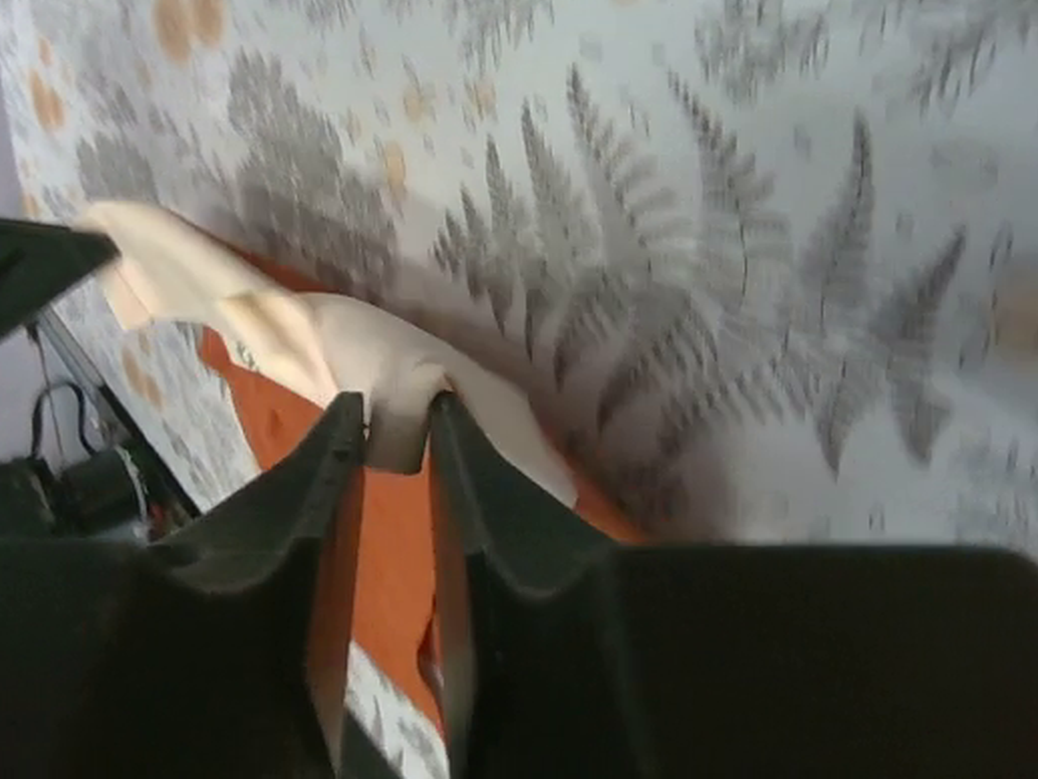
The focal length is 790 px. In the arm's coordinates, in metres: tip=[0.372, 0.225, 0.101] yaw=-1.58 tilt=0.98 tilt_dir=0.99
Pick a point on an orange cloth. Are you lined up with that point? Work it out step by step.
Orange cloth: pixel (396, 557)
Where the gripper would land if lowered vertically: (668, 298)
Error right in the image ≈ -0.111 m
Error up in the image ≈ -0.157 m
Image right, in the arm's axes = (cos(yaw), sin(yaw)) = (cos(-1.58), sin(-1.58)) = (-0.009, -1.000)
Image up, in the arm's axes = (-sin(yaw), cos(yaw)) = (1.000, -0.009)
Move = error right × image right + error up × image up = -0.111 × (-0.009, -1.000) + (-0.157) × (1.000, -0.009) = (-0.156, 0.112) m
New position = tip + move = (0.372, 0.225) + (-0.156, 0.112) = (0.216, 0.337) m
Length of the move = √((-0.156)² + 0.112²) = 0.192 m
Lined up (within 0.02 m)? 0.192 ≥ 0.02, so no
